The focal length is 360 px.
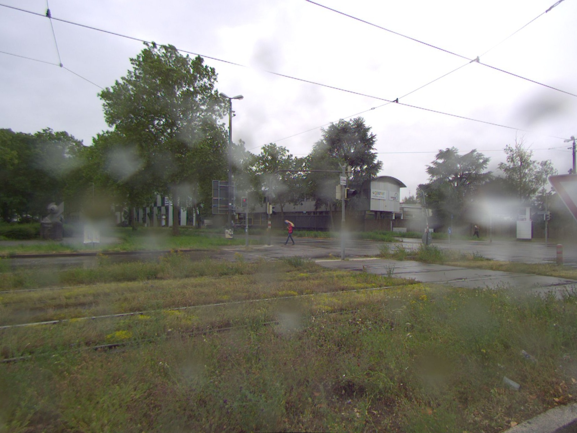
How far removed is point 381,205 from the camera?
6039cm

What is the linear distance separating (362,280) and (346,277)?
1.66ft

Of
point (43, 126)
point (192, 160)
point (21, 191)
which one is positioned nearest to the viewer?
point (192, 160)

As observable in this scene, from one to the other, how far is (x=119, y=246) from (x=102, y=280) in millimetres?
8070

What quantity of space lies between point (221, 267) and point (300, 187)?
4794 centimetres

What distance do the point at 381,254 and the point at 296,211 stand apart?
56.8 m

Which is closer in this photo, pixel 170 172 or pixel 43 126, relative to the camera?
pixel 170 172

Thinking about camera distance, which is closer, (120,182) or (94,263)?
(94,263)

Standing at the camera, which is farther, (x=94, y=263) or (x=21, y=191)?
(x=21, y=191)

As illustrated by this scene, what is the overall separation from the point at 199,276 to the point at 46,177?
47.3 m

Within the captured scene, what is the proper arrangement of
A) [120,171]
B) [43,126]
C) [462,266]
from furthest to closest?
[43,126], [120,171], [462,266]

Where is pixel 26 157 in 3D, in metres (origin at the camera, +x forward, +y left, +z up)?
(44.09, 31.70, 6.88)

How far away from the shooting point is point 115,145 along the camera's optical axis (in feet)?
109

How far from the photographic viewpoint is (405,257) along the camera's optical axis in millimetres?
14339

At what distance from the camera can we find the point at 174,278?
8.41 metres

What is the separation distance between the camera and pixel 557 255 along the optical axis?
12948mm

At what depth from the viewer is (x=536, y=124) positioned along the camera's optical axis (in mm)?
4521

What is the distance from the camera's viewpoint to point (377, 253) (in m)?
15.5

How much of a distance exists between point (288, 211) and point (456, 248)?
63175mm

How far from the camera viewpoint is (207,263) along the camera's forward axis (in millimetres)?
10590

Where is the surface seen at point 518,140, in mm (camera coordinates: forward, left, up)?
(4682, -3086, 975)

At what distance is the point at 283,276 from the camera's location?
358 inches

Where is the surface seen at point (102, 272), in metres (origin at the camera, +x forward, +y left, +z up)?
(8.99, 4.61, -1.35)
